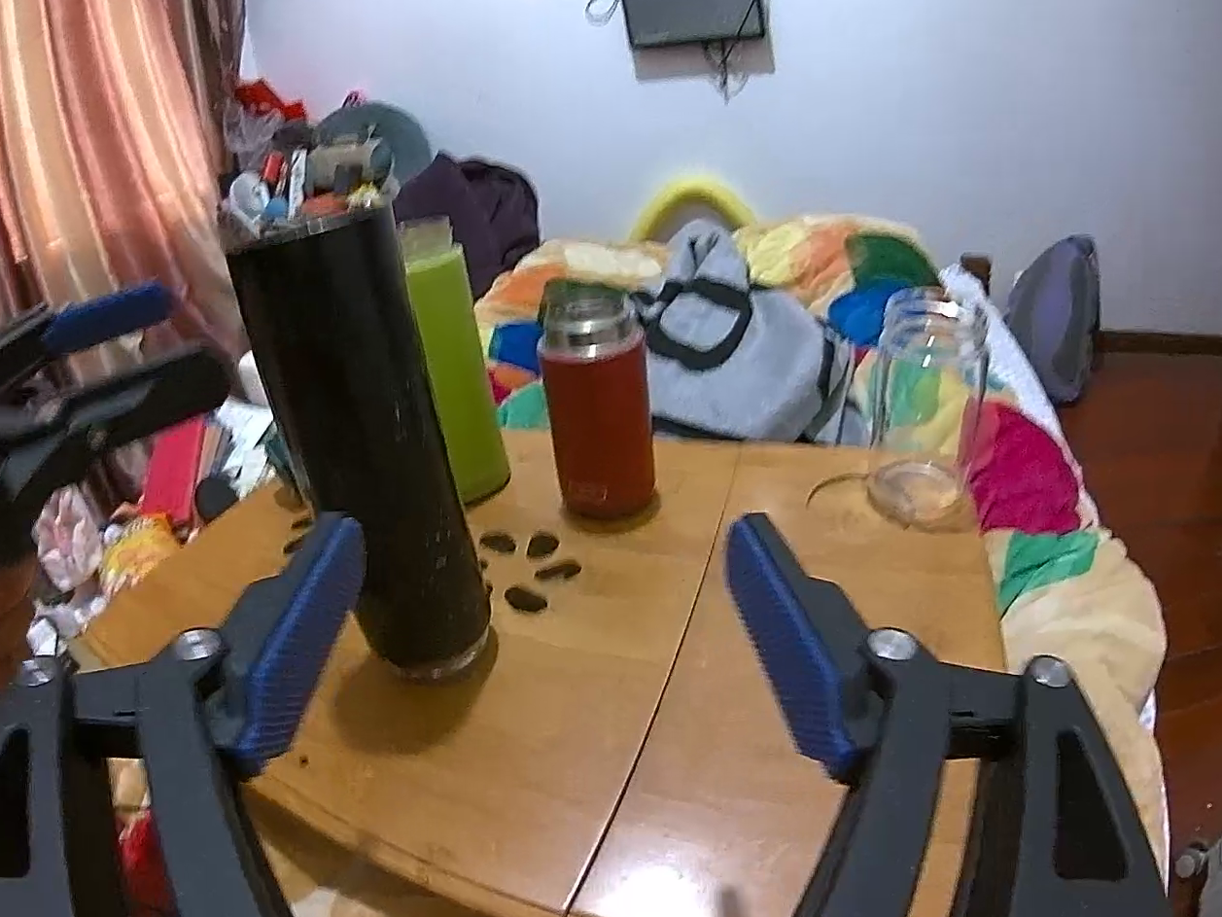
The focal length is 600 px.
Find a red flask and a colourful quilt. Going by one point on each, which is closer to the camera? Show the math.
Red flask: pixel (599, 403), depth ≈ 32.6 cm
Colourful quilt: pixel (1029, 505), depth ≈ 38.3 cm
Comparison: 32.6 < 38.3
Answer: red flask
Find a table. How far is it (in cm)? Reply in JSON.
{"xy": [747, 719], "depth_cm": 20.8}
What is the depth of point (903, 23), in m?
1.239
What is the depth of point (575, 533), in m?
0.350
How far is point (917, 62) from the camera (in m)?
1.276
